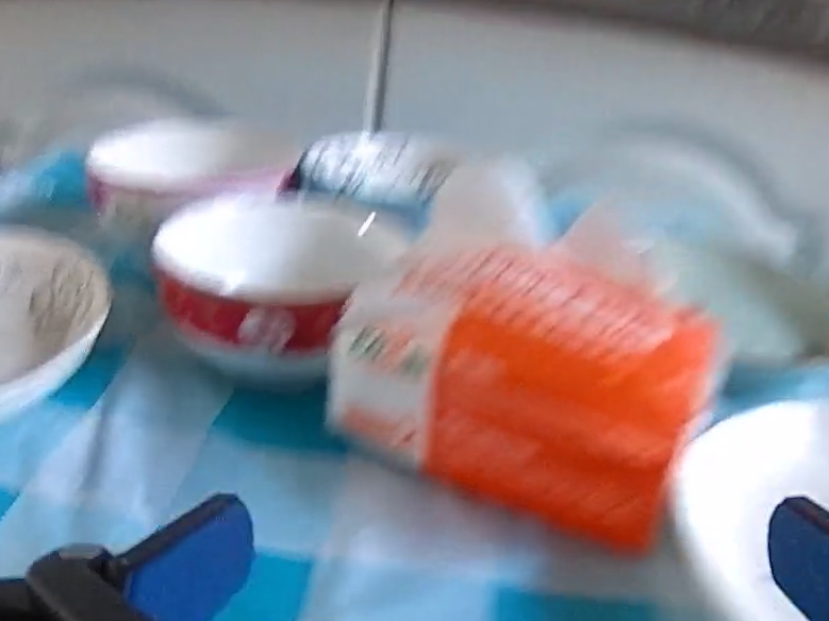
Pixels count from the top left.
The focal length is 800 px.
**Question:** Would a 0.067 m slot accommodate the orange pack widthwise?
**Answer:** No.

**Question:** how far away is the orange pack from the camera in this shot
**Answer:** 0.242 m.

